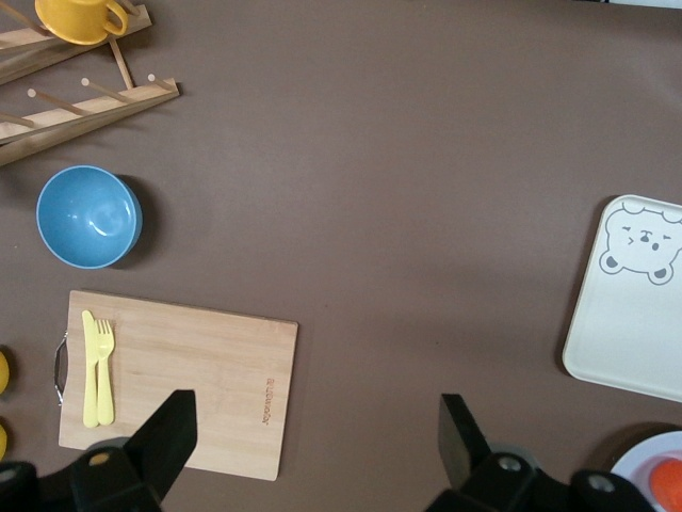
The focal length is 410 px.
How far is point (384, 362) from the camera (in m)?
0.594
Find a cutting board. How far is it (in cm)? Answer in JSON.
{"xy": [226, 356], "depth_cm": 58.4}
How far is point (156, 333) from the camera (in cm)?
58.5
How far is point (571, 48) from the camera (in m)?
0.550
